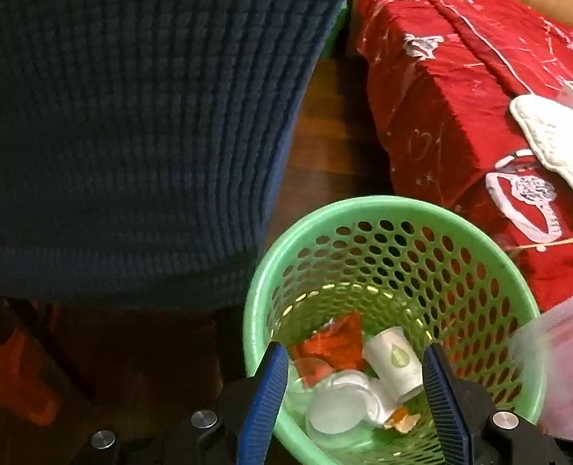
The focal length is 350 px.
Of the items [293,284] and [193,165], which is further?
[293,284]

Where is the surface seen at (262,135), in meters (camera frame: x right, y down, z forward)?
(-0.013, -0.050, 0.179)

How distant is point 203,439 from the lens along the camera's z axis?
6.8 centimetres

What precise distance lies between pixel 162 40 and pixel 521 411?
0.35 m

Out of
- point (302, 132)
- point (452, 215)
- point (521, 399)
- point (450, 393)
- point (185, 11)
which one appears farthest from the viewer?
point (302, 132)

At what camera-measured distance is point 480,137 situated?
1.545 ft

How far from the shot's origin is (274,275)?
26.7cm

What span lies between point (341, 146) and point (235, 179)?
0.98 metres

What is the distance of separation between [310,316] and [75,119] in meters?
0.38

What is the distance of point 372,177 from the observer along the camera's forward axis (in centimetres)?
105.4

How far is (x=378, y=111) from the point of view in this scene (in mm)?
912

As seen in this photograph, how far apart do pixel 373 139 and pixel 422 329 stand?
2.909 feet

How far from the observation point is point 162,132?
0.17 m

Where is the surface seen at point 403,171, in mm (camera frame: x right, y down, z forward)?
(244, -133, 715)

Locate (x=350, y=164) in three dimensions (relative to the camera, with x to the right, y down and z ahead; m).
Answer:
(0.196, -0.214, 1.080)

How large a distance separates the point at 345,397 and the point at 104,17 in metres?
0.46

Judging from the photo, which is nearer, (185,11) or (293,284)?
(185,11)

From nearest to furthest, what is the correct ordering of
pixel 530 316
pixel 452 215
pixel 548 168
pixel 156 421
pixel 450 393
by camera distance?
pixel 450 393
pixel 530 316
pixel 452 215
pixel 548 168
pixel 156 421

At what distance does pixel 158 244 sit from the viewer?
0.814 feet

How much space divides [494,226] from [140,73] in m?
0.42

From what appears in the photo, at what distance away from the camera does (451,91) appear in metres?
0.57

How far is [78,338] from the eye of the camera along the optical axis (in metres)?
0.64

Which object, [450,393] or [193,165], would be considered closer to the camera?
[450,393]
